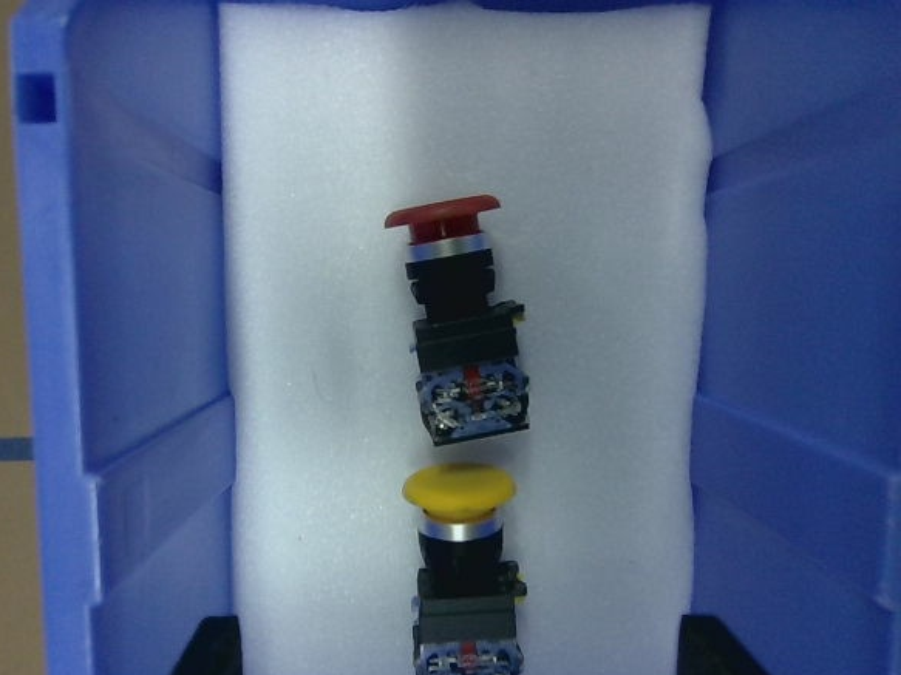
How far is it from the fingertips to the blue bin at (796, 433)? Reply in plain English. From the fingertips, the distance to the blue bin at (796, 433) comes to 10.9 cm.
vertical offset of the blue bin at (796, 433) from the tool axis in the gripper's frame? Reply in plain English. The TCP, moving up or down in the gripper frame to center on the blue bin at (796, 433), needs to go 3.7 cm up.
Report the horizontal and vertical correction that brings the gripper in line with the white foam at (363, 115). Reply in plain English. Lining up the fingers on the white foam at (363, 115) means moving them 3.0 cm left and 13.7 cm up.
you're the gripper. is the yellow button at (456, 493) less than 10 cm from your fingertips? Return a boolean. true
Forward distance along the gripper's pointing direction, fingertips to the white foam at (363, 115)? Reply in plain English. Along the tool axis, the white foam at (363, 115) sits beyond the tool tip by 10.8 cm.
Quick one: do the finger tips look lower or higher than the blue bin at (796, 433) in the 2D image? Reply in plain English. The finger tips are lower in the 2D image.
